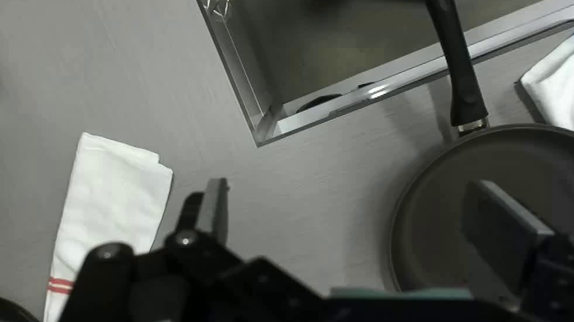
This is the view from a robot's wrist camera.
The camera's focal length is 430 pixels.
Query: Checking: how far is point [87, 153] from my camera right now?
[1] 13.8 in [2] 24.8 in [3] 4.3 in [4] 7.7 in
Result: [2] 24.8 in
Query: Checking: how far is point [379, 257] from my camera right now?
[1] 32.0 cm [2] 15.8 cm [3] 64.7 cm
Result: [3] 64.7 cm
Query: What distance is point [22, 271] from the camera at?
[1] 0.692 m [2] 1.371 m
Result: [1] 0.692 m
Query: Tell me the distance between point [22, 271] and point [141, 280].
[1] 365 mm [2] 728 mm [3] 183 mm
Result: [2] 728 mm
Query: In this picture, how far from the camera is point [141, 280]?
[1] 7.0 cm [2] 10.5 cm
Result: [2] 10.5 cm
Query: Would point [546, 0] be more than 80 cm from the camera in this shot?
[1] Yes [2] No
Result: [1] Yes
